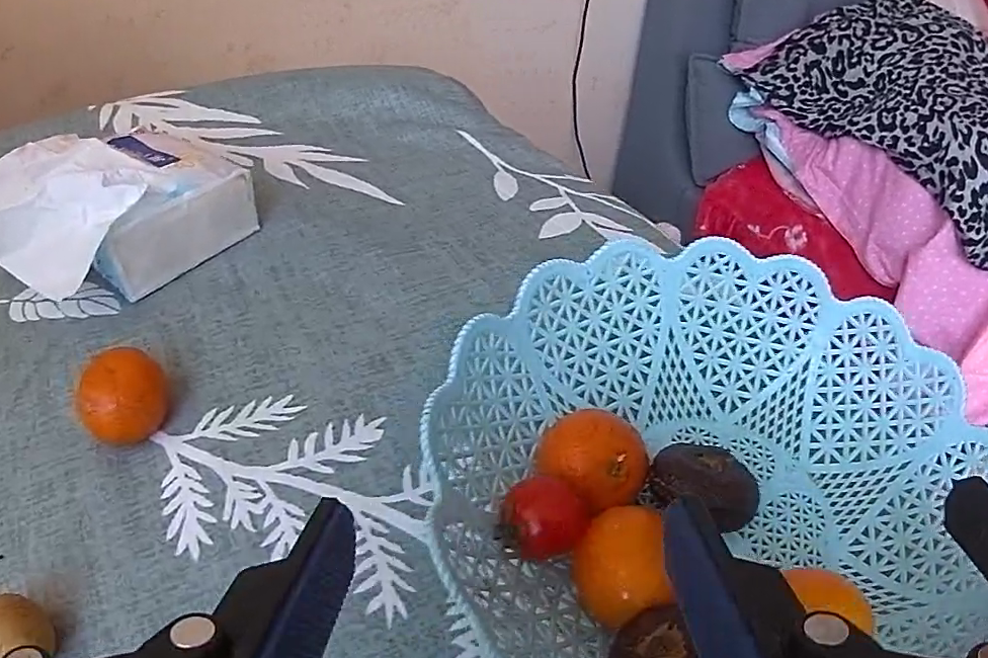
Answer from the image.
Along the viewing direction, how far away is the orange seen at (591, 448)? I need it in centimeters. 20.6 centimeters
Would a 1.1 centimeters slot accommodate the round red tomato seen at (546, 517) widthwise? no
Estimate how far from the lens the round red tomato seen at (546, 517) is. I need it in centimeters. 18.6 centimeters
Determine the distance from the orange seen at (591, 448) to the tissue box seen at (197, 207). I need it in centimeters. 23.0 centimeters
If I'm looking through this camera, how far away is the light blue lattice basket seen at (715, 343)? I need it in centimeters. 26.6 centimeters
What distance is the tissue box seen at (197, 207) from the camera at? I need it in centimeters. 28.8 centimeters
